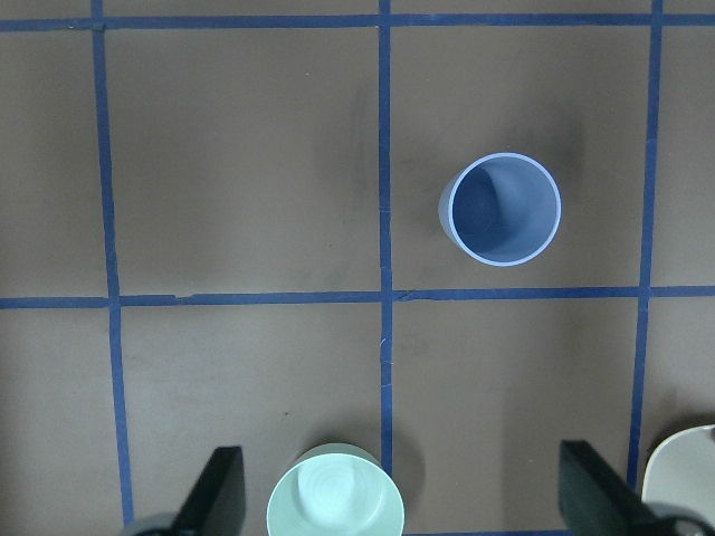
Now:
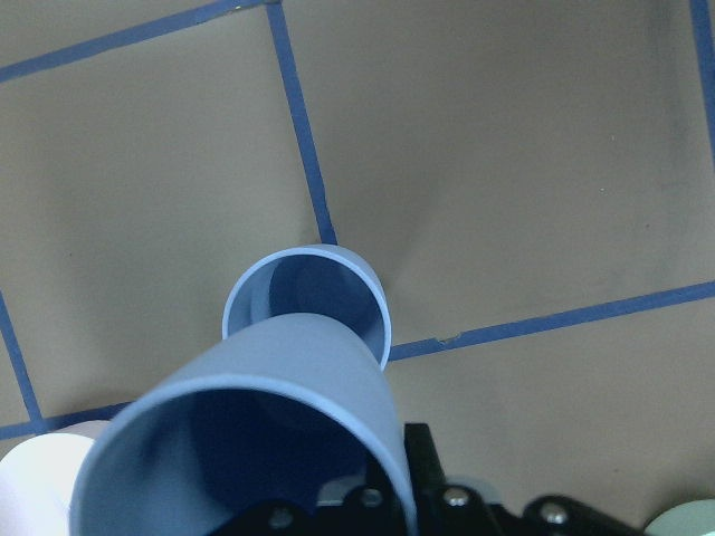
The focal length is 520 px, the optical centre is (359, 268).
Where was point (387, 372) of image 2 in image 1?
[135, 313]
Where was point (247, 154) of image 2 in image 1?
[58, 132]
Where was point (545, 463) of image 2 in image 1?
[239, 400]
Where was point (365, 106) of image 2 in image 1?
[151, 118]
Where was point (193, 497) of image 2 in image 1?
out of view
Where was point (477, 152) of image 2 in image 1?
[224, 169]
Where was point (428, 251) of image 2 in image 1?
[179, 231]
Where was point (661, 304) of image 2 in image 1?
[333, 300]
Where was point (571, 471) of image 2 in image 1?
[256, 408]
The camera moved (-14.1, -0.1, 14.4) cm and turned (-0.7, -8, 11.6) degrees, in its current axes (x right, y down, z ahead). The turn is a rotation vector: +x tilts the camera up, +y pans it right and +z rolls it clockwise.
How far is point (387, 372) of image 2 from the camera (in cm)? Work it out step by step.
In image 1: (135, 313)
Lens distortion: small
With the camera's turn undone = (135, 313) rotated by (0.7, 8, -11.6) degrees = (229, 340)
Parallax in x = 229 − 387 = -158 px
Pixels from centre = 229 − 359 = -130 px
Depth = (focal length × move right − pixels from centre × move ahead) / parallax = (520 × (-14.1) − (-130) × 14.4) / (-158) = (-7332 − (-1872)) / (-158) = -5460 / (-158) = 34.6 cm
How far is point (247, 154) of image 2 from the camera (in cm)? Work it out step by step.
In image 1: (58, 132)
Lens distortion: small
With the camera's turn undone = (58, 132) rotated by (0.7, 8, -11.6) degrees = (127, 187)
Parallax in x = 127 − 247 = -120 px
Pixels from centre = 127 − 359 = -232 px
Depth = (focal length × move right − pixels from centre × move ahead) / parallax = (520 × (-14.1) − (-232) × 14.4) / (-120) = (-7332 − (-3340.8)) / (-120) = -3991.2 / (-120) = 33.3 cm
